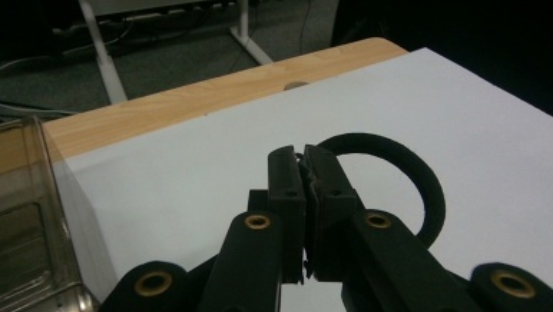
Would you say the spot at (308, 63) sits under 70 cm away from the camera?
yep

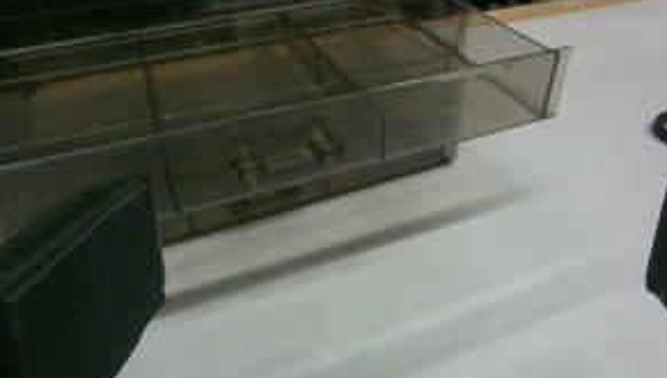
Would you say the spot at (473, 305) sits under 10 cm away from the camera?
nope

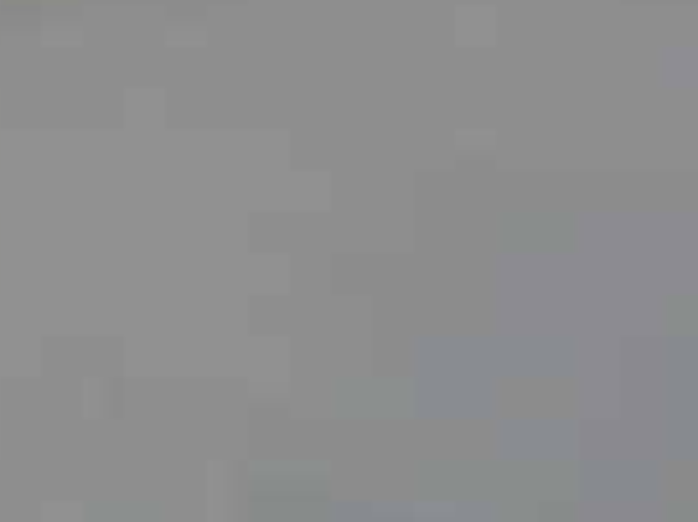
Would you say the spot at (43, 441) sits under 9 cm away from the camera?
nope

